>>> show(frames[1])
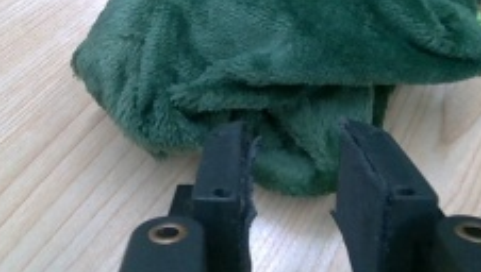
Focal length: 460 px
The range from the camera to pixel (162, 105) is 14 centimeters.
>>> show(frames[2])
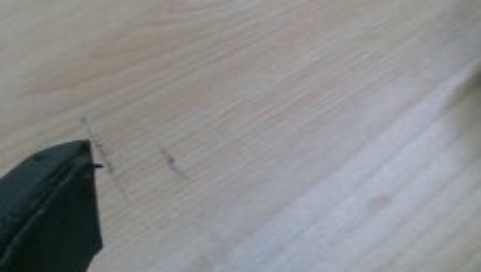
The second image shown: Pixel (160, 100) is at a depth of 19 centimeters.
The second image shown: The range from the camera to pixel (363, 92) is 19 centimeters.
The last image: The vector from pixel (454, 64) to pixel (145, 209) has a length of 14 centimeters.
